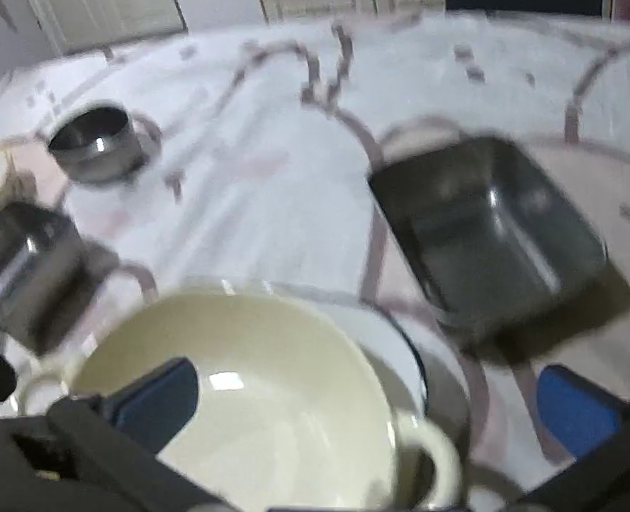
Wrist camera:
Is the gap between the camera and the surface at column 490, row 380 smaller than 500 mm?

yes

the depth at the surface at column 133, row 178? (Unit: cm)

~46.6 cm

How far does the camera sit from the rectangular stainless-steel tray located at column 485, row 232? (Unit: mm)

~333 mm

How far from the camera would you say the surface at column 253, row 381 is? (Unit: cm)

~26.9 cm

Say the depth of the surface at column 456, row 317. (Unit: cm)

~26.1 cm

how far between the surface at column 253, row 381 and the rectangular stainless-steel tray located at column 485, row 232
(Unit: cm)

~17.8 cm

